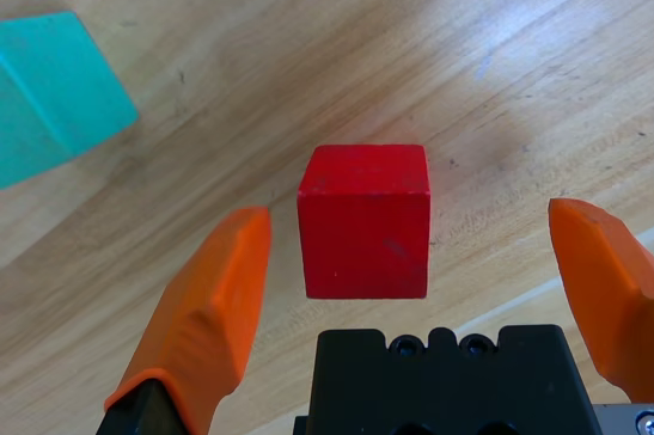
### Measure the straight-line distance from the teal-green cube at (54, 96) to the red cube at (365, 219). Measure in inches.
3.8in.

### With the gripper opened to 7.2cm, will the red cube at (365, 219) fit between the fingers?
Yes.

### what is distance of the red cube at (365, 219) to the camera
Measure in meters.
0.141m.

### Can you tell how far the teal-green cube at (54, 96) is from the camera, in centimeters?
13.6cm.

